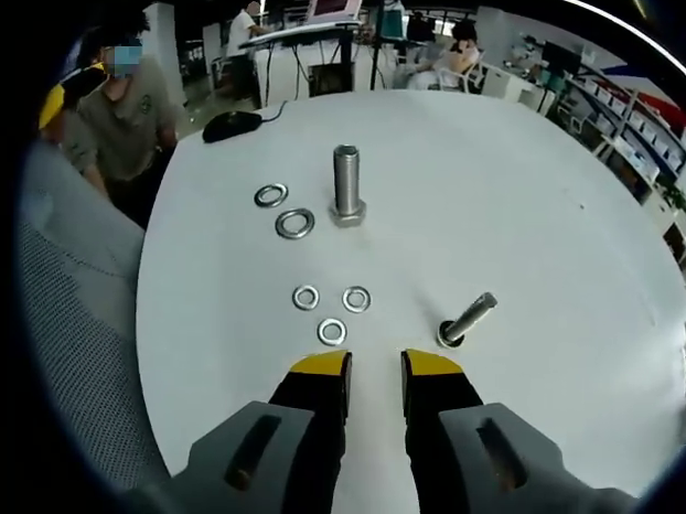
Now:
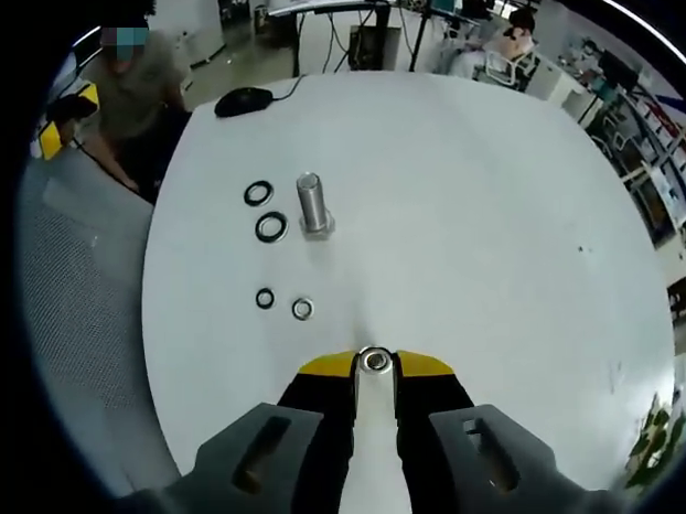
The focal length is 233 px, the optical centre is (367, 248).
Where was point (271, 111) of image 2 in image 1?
[263, 131]
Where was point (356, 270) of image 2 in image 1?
[402, 248]
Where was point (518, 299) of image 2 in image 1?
[549, 251]
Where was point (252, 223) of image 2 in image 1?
[270, 223]
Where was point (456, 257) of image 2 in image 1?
[486, 224]
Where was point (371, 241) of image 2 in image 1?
[406, 220]
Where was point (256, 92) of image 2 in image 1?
[243, 115]
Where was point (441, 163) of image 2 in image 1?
[441, 153]
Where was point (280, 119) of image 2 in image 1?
[274, 136]
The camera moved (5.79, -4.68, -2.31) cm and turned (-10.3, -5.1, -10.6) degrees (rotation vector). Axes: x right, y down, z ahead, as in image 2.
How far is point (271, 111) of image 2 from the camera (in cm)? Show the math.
In image 1: (263, 131)
Lens distortion: too large to triangulate
Estimated depth: about 31.2 cm
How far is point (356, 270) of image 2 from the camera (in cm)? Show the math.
In image 1: (402, 248)
Lens distortion: small
Corrected for the turn = (402, 248) rotated by (10.3, 5.1, 10.6) degrees = (427, 214)
Disparity in x = 427 - 356 = 71 px
Pixels from centre = 427 - 367 = 60 px
Depth = (focal length * move right - pixels from centre * move ahead) / disparity = (233 * 5.79 - 60 * (-2.31)) / 71 = (1349.07 - (-138.6)) / 71 = 1487.67 / 71 = 21.0 cm
